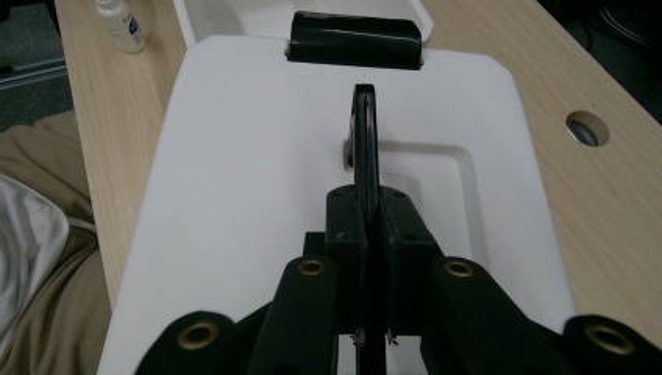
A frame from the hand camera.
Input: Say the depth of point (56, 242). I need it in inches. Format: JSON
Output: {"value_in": 15.0}
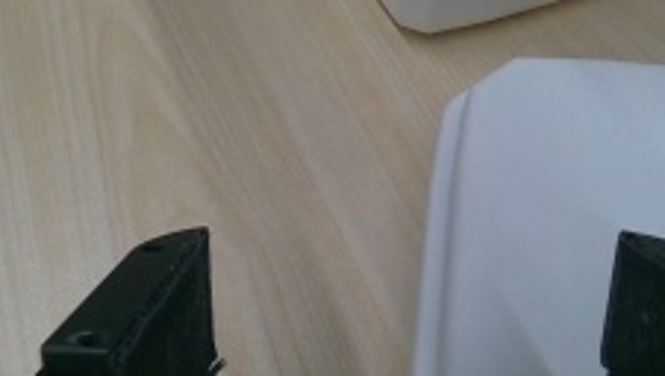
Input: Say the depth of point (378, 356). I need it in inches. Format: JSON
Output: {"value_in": 5.9}
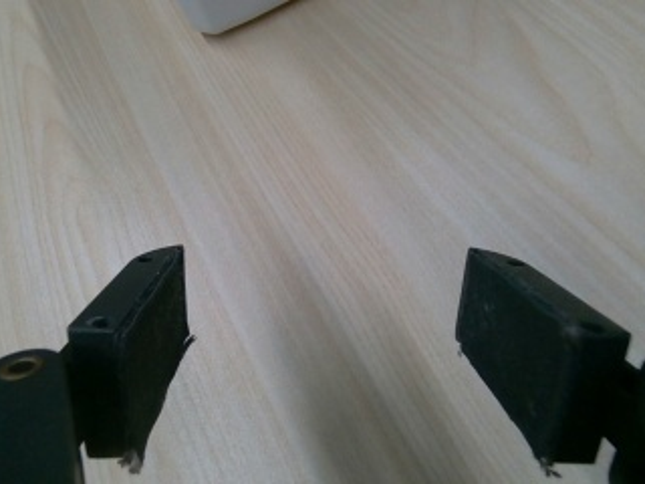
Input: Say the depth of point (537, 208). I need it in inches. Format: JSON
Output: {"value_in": 6.0}
